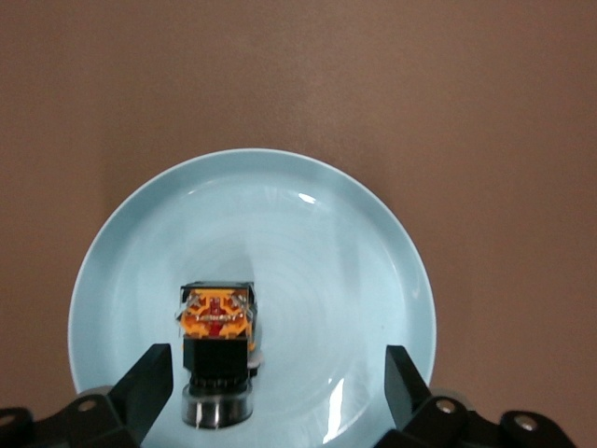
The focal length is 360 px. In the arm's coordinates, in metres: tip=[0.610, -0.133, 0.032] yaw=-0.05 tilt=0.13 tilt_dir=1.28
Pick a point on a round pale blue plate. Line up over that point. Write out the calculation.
Round pale blue plate: at (252, 232)
Going straight down, the gripper lands at: (280, 344)
Error right in the image ≈ -0.014 m
Error up in the image ≈ 0.061 m
Image right, in the arm's axes = (cos(yaw), sin(yaw)) = (cos(-0.05), sin(-0.05)) = (0.999, -0.050)
Image up, in the arm's axes = (-sin(yaw), cos(yaw)) = (0.050, 0.999)
Move = error right · image right + error up · image up = -0.014 · (0.999, -0.050) + 0.061 · (0.050, 0.999) = (-0.011, 0.062) m
New position = tip + move = (0.610, -0.133) + (-0.011, 0.062) = (0.599, -0.071) m
Distance to move = √((-0.011)² + 0.062²) = 0.063 m
Lined up to begin with (within 0.02 m)? 0.063 ≥ 0.02, so no
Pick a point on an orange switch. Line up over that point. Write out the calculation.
Orange switch: at (216, 350)
Going straight down, the gripper lands at: (280, 344)
Error right in the image ≈ -0.028 m
Error up in the image ≈ 0.006 m
Image right, in the arm's axes = (cos(yaw), sin(yaw)) = (cos(-0.05), sin(-0.05)) = (0.999, -0.050)
Image up, in the arm's axes = (-sin(yaw), cos(yaw)) = (0.050, 0.999)
Move = error right · image right + error up · image up = -0.028 · (0.999, -0.050) + 0.006 · (0.050, 0.999) = (-0.028, 0.007) m
New position = tip + move = (0.610, -0.133) + (-0.028, 0.007) = (0.582, -0.126) m
Distance to move = √((-0.028)² + 0.007²) = 0.029 m
Lined up to begin with (within 0.02 m)? 0.029 ≥ 0.02, so no
